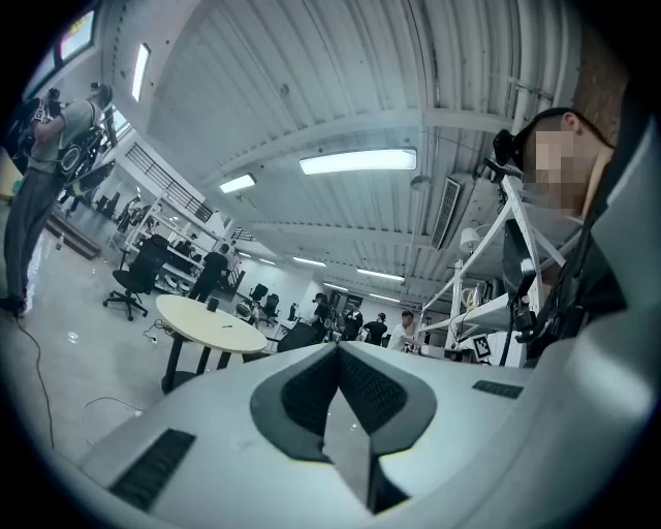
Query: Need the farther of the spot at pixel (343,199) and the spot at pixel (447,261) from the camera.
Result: the spot at pixel (447,261)
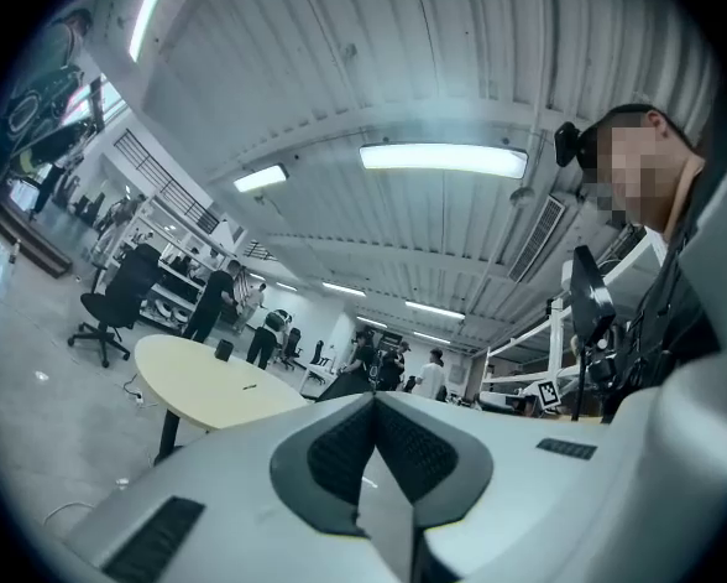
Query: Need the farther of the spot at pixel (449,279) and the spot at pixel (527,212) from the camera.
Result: the spot at pixel (449,279)
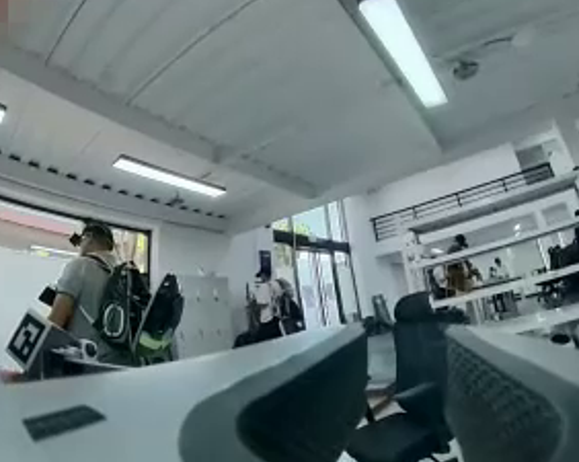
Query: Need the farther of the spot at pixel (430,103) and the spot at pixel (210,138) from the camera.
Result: the spot at pixel (210,138)
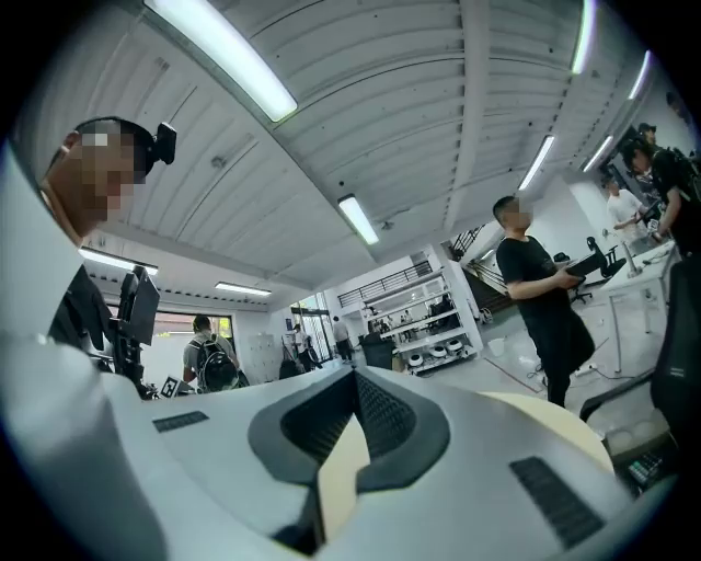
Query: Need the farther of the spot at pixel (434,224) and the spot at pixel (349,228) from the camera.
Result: the spot at pixel (434,224)
